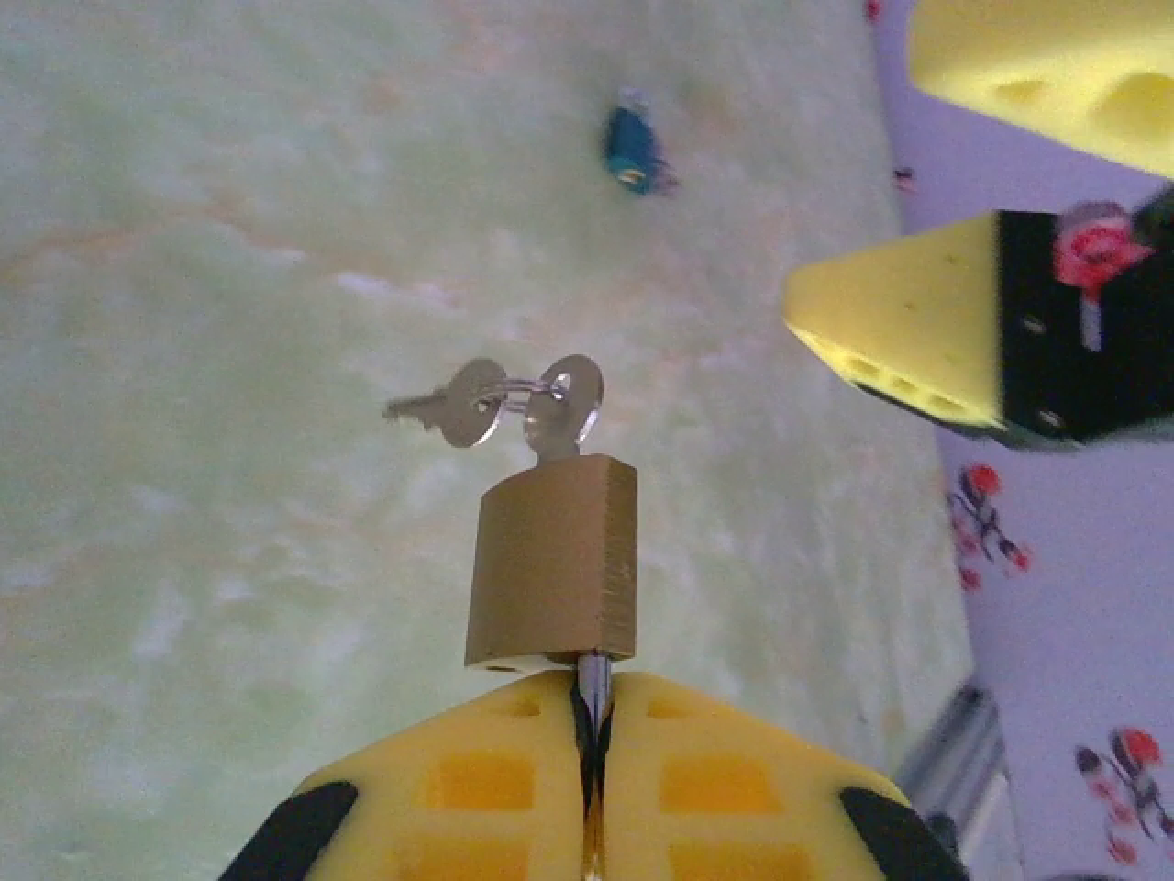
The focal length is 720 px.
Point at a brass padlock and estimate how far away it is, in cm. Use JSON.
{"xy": [553, 604], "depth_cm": 8.3}
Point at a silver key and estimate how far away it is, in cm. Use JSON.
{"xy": [560, 417], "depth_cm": 10.1}
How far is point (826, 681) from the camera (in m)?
0.375
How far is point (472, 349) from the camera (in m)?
0.214
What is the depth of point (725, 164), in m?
0.370
